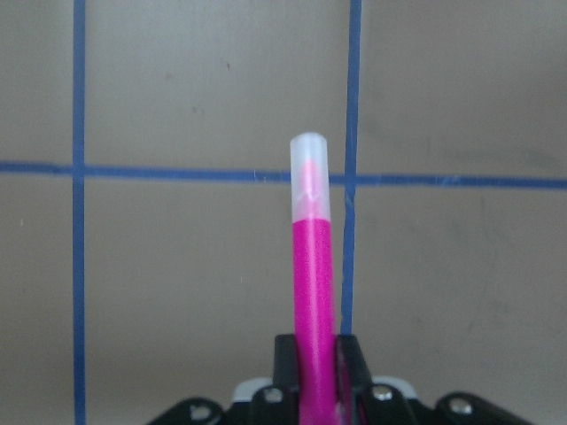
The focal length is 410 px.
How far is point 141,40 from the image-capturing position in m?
0.356

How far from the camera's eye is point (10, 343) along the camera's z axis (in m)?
0.369

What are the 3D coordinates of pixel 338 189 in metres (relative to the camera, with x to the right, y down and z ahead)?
(0.048, -0.021, 0.367)

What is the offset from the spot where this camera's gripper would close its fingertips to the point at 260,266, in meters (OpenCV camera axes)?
(-0.034, -0.010, 0.209)

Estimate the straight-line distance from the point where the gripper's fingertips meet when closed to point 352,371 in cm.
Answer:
3.5

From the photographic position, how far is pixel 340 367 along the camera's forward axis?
0.445ft

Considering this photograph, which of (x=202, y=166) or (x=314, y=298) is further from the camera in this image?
(x=202, y=166)

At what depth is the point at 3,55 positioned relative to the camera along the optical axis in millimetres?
354

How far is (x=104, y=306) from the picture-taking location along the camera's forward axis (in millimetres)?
369

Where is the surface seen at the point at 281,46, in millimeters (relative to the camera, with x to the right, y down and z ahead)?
(-4, -145, 359)

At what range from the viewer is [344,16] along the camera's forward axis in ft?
1.175

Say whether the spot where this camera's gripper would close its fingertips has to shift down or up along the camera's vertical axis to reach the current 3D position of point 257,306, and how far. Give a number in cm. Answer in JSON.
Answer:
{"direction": "down", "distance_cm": 2.7}

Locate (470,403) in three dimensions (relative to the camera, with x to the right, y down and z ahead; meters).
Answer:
(0.047, 0.048, 0.104)

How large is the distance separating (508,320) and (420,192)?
0.144m

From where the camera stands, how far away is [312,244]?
0.527 ft

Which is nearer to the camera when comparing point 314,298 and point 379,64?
point 314,298

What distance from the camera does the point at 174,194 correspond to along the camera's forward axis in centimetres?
36.4

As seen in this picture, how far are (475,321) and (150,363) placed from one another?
0.978ft

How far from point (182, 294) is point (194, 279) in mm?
17

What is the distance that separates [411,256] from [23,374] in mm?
367

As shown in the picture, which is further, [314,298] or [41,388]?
[41,388]

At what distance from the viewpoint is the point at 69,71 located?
0.356 m

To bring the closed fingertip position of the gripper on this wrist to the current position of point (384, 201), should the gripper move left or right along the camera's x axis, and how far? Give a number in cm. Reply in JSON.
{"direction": "right", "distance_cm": 7.7}

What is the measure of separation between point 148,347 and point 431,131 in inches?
12.54

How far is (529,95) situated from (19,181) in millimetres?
457
